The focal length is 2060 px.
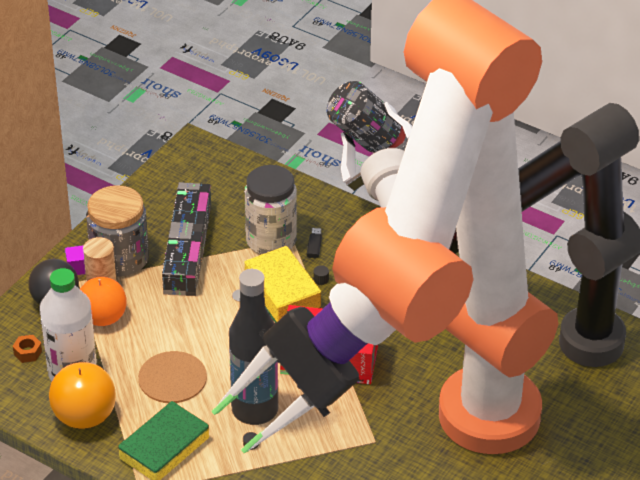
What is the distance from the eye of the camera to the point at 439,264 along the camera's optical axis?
80.38 inches

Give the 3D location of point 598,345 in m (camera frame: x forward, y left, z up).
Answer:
(2.650, -0.359, -0.136)

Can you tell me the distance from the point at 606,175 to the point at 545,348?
0.222m

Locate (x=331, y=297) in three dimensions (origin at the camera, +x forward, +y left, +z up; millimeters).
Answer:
(2109, -12, -59)

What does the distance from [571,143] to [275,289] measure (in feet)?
1.544

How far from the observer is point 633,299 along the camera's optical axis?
368.8 centimetres

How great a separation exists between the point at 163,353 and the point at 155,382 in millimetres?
52

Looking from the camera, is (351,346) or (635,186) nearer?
(351,346)

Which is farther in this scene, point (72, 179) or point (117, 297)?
point (72, 179)

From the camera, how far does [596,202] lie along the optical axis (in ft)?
8.233

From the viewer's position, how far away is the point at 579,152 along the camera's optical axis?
246.8 centimetres

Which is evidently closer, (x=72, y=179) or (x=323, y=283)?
(x=323, y=283)

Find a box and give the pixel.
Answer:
(186, 239)

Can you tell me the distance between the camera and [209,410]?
8.556 feet

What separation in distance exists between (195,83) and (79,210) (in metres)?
0.428

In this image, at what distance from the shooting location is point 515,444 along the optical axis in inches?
100.53

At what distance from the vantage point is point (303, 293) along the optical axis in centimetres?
270.8

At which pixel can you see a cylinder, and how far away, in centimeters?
(99,259), 270.1 centimeters

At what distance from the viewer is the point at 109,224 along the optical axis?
2714mm
